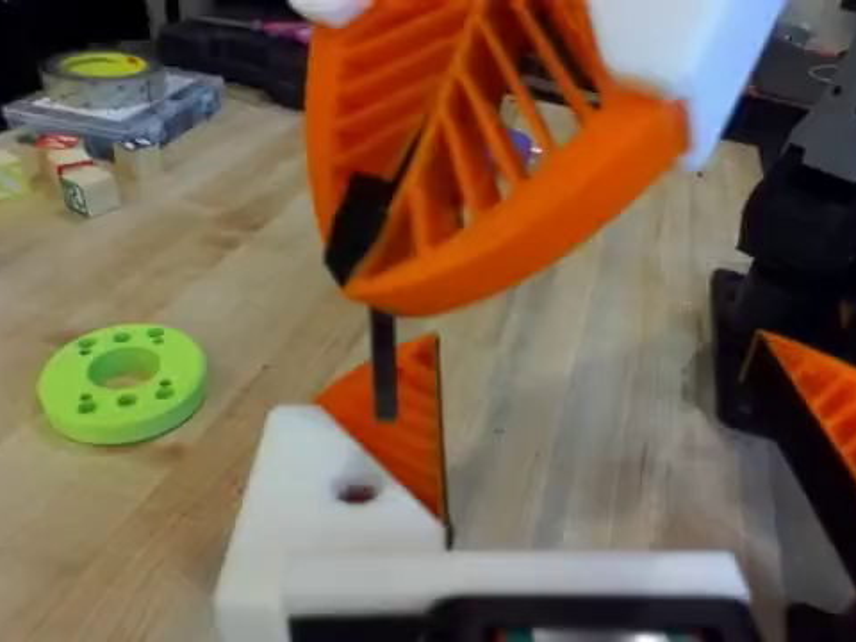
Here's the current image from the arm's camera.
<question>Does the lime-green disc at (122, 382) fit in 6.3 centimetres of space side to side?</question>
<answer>No</answer>
